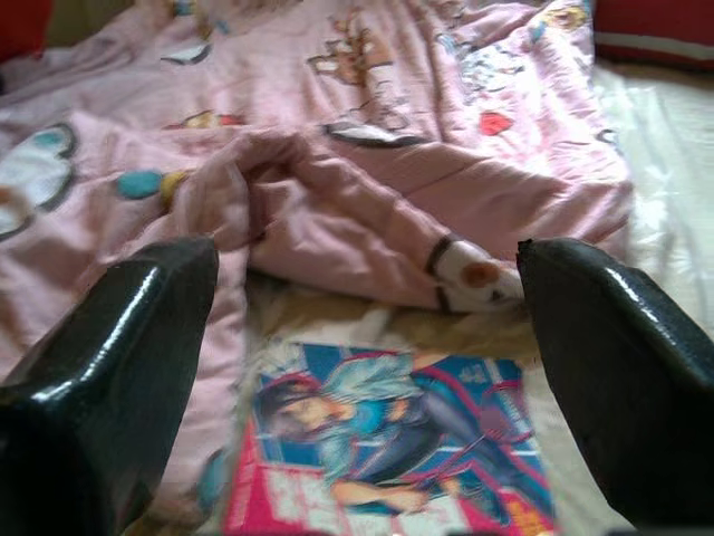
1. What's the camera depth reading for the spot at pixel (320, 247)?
38.5 centimetres
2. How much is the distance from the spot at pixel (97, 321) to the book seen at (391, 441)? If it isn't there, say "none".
27.2 centimetres
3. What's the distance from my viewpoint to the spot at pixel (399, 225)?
39.1 centimetres
